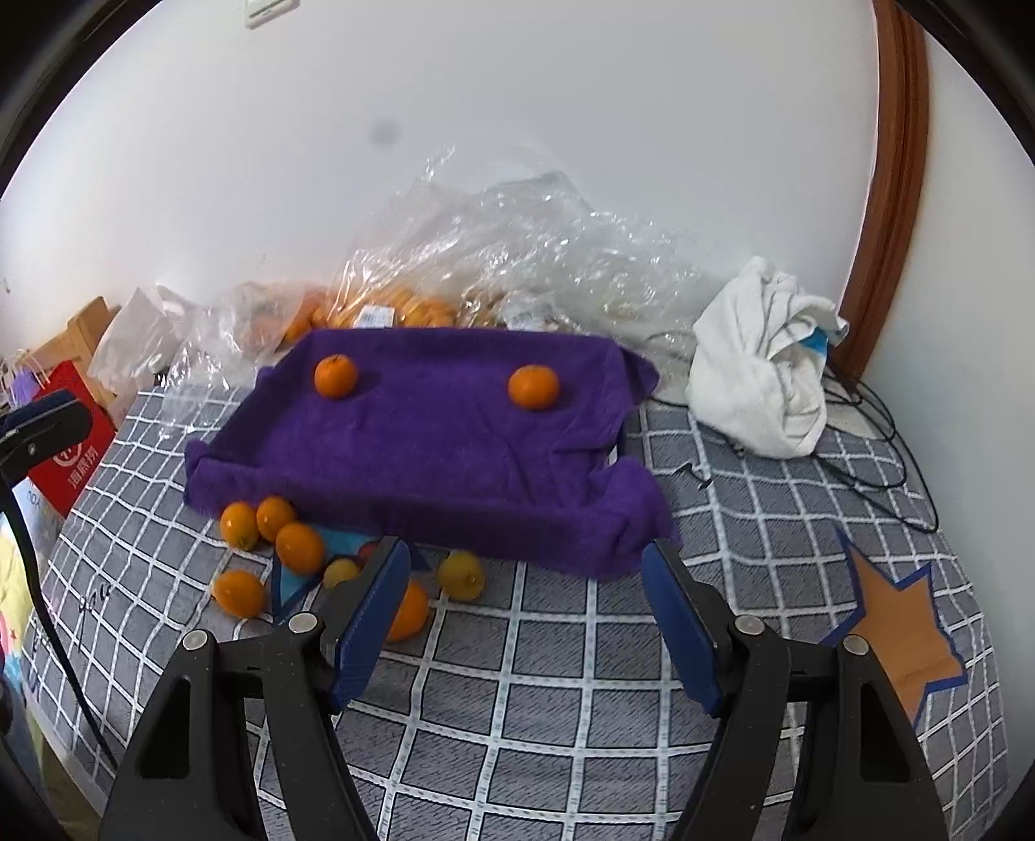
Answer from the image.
Were the photo reflected across its vertical midline, where would the white cloth at x=762, y=382 end up, right or left? Left
Which half of the photo would a careless crop have to discard to lose the part of the white cloth at x=762, y=382, right or left? Right
When resizing the outline of the yellower fruit at x=460, y=575 to match the purple towel at x=439, y=453, would a scale factor below 1 be an error? Yes
